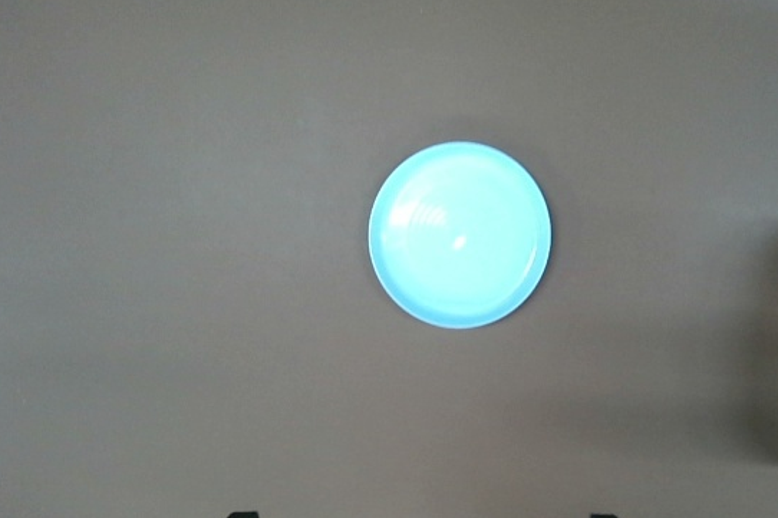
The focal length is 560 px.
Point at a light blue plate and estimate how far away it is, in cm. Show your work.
Pixel: (460, 224)
Opposite edges: (460, 142), (460, 327)
Span in the image = 327 - 142 = 185 px
Physical span ~ 18.7 cm
Distance from the camera = focal length * physical span / span in the image = 560 * 18.7 / 185 = 56.6 cm
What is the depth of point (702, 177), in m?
0.555
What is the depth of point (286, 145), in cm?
58.1
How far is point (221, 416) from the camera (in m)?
0.629
